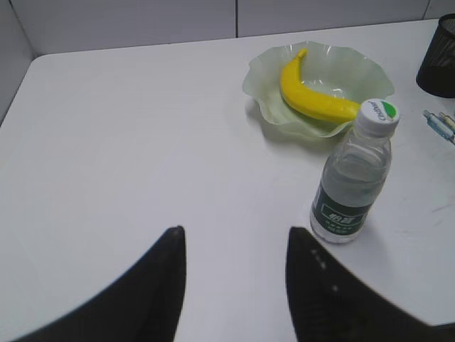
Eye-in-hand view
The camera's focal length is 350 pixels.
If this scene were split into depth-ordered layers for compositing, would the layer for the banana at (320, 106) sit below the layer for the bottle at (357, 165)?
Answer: yes
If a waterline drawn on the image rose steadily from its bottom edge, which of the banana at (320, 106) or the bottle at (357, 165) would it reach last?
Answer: the banana
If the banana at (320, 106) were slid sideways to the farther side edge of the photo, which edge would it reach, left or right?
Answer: left
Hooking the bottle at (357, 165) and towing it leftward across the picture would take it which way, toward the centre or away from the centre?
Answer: toward the centre
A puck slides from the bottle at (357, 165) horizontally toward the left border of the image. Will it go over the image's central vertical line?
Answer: yes
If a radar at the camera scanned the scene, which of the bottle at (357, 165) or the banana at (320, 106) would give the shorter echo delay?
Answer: the bottle
